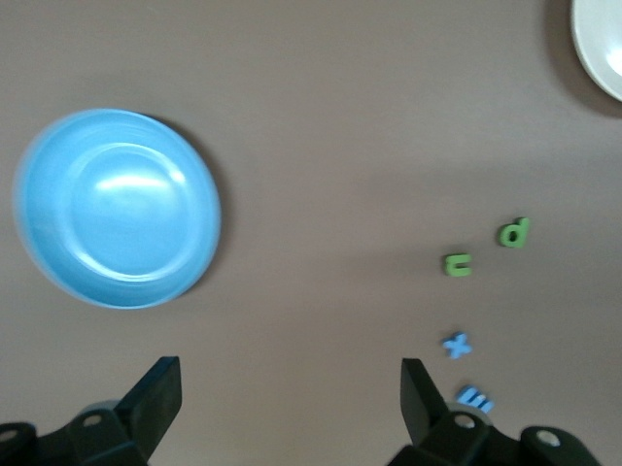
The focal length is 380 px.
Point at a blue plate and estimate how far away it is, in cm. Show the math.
Position in the image: (118, 206)
Edges: (21, 167), (215, 250)
Span in pixels = sqrt((215 - 21)^2 + (250 - 167)^2) = 211 px
Actual span: about 20.2 cm
Distance from the camera = focal length * actual span / span in pixels = 380 * 20.2 / 211 = 36.4 cm
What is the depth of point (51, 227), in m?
0.387
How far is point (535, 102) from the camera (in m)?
0.374
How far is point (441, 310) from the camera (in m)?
0.414
